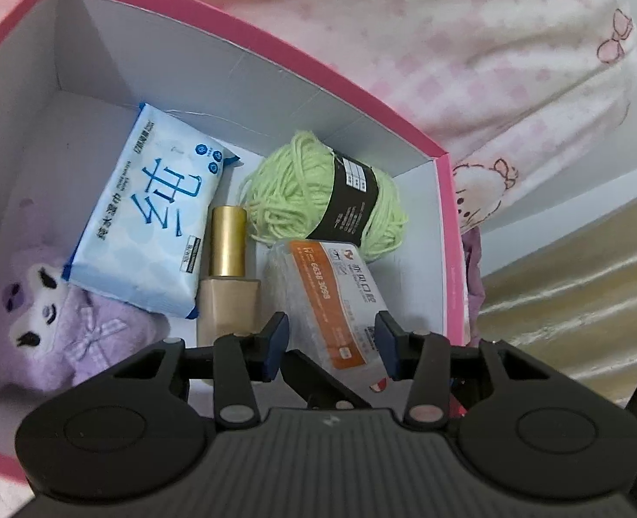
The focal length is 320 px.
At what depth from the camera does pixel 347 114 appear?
188mm

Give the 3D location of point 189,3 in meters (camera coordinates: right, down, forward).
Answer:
(-0.063, -0.120, 0.108)

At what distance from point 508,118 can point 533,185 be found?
11.3cm

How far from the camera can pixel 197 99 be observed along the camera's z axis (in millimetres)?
177

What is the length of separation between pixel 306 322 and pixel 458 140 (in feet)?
0.624

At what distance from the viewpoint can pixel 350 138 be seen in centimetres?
21.1

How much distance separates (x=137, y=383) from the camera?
0.215 ft

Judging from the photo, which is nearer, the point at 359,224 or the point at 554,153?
the point at 359,224

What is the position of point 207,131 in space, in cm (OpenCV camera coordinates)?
(-8.0, -9.1, 21.1)

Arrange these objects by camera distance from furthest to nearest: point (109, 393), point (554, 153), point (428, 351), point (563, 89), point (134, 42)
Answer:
point (554, 153) → point (563, 89) → point (134, 42) → point (428, 351) → point (109, 393)

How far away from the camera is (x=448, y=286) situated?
0.203 meters

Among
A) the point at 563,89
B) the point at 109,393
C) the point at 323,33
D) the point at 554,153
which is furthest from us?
the point at 554,153

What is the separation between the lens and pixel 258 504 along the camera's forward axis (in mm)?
37

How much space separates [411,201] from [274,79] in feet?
0.451

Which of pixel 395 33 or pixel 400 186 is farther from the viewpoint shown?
pixel 400 186

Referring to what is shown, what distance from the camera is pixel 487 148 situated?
0.810 ft

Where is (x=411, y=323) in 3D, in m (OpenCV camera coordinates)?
(0.066, 0.046, 0.220)

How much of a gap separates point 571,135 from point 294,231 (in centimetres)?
29.0

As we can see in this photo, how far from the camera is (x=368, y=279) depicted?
0.585ft

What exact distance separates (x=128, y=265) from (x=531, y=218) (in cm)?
89.9

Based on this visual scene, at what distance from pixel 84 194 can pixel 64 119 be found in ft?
0.189

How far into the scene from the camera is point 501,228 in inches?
31.53

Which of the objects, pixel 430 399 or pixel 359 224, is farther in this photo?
pixel 359 224
